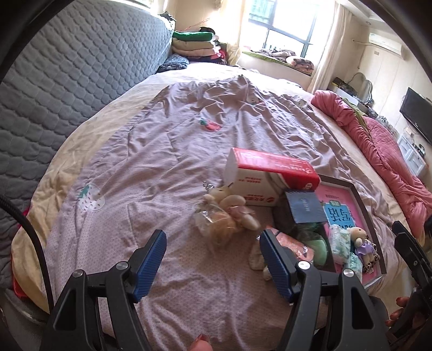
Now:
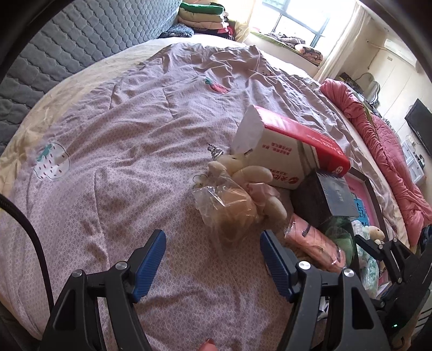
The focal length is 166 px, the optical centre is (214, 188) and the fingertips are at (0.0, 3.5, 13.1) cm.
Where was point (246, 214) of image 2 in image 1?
[227, 226]
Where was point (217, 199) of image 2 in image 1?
[208, 219]
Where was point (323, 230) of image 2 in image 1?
[293, 234]
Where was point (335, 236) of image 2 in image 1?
[307, 239]
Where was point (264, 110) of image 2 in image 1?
[243, 149]
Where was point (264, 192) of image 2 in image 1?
[239, 212]
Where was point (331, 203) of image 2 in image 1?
[296, 214]
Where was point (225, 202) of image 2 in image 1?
[213, 220]
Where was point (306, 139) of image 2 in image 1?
[273, 169]
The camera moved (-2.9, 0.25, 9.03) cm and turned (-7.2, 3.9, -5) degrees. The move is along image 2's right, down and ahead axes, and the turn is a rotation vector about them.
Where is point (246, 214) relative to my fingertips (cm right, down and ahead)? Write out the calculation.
Same point in image 1: (227, 226)
Lens distortion: small
Without the rotation = (227, 226) rotated by (7.2, -3.9, 5) degrees = (213, 205)
Parallax in x = 213 − 246 = -33 px
Pixels from centre = 213 − 214 = -1 px
Depth = (focal length × move right − pixels from centre × move ahead) ÷ parallax = (166 × (-2.9) − (-1) × 9.03) ÷ (-33) = (-481.4 − (-9.03)) ÷ (-33) = -472.37 ÷ (-33) = 14.3 cm
Right of the camera = (x − centre x) × depth ÷ focal length = (246 − 214) × 14.3 ÷ 166 = 2.8 cm
Down from the camera = (y − centre y) × depth ÷ focal length = (214 − 188) × 14.3 ÷ 166 = 2.2 cm
Offset = (right, down, depth) − fingertips = (2.8, 2.2, 14.3) − (0.0, 3.5, 13.1) = (2.8, -1.3, 1.2) cm
Between the fingers? maybe
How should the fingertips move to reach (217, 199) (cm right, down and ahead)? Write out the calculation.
Same point in image 1: (208, 219)
Lens distortion: small
Without the rotation = (208, 219) rotated by (7.2, -3.9, 5) degrees = (195, 197)
Parallax in x = 195 − 217 = -22 px
Pixels from centre = 195 − 214 = -19 px
Depth = (focal length × move right − pixels from centre × move ahead) ÷ parallax = (166 × (-2.9) − (-19) × 9.03) ÷ (-22) = (-481.4 − (-171.57)) ÷ (-22) = -309.83 ÷ (-22) = 14.1 cm
Right of the camera = (x − centre x) × depth ÷ focal length = (217 − 214) × 14.1 ÷ 166 = 0.3 cm
Down from the camera = (y − centre y) × depth ÷ focal length = (199 − 188) × 14.1 ÷ 166 = 0.9 cm
Offset = (right, down, depth) − fingertips = (0.3, 0.9, 14.1) − (0.0, 3.5, 13.1) = (0.3, -2.6, 1.0) cm
Between the fingers? no
